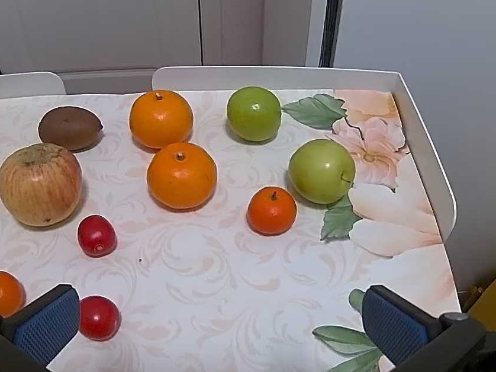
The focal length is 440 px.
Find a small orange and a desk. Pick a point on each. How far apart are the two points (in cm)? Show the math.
Small orange: at (270, 211), depth ≈ 34.0 cm
Desk: at (212, 270), depth ≈ 33.3 cm
Offset across the image ≈ 6.3 cm
Depth offset = 34.0 - 33.3 = 0.7 cm
Total distance = √(offset across the image² + depth offset²) = √(6.3² + 0.7²) = 6.3 cm
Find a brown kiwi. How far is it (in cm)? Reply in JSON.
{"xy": [70, 128], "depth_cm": 40.6}
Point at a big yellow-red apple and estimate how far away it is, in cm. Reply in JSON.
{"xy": [40, 185], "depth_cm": 32.0}
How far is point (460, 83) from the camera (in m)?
0.532
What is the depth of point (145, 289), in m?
0.323
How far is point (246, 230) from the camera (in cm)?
35.7
